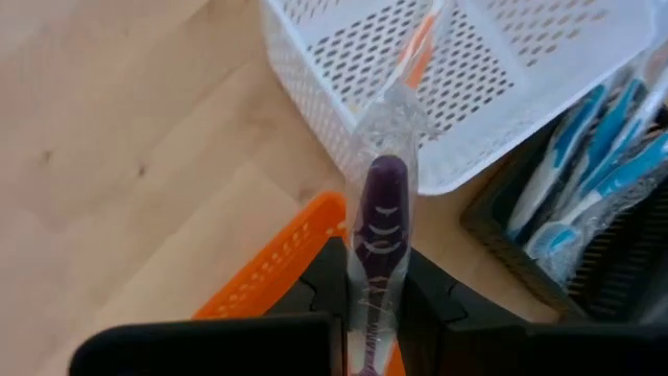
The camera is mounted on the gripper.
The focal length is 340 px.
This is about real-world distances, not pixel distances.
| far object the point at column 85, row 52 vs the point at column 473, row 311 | The point at column 85, row 52. |
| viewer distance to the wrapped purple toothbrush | 67 millimeters. |
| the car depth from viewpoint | Not in the image. |
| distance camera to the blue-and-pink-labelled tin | Not in frame. |
